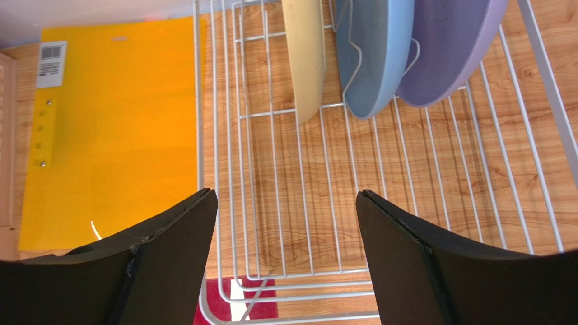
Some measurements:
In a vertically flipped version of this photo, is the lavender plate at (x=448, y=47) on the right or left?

right

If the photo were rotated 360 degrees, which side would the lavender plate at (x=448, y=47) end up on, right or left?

right

